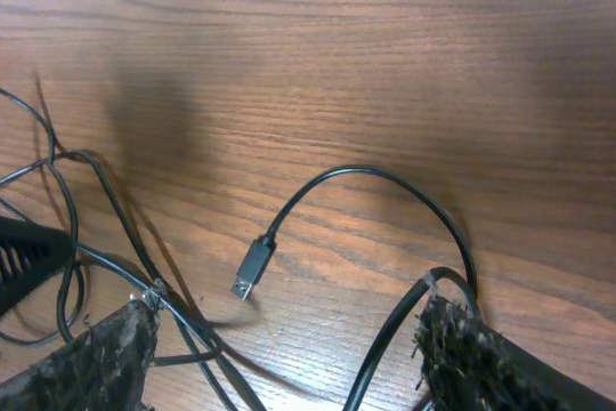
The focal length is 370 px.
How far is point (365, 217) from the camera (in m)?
0.233
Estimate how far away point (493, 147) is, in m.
0.217
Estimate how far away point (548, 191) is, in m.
0.203
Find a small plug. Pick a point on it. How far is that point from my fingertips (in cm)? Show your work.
Where the fingertips would meet: pixel (277, 339), depth ≈ 9.5 cm
Small plug: pixel (262, 247), depth ≈ 24.6 cm
Forward = object depth - fingertip depth = 24.6 - 9.5 = 15.1 cm
Right of the fingertips ≈ -1.0 cm
Down from the fingertips ≈ -0.6 cm
Distance = √(forward² + right² + down²) = √(15.1² + (-1.0)² + (-0.6)²) = 15.1 cm
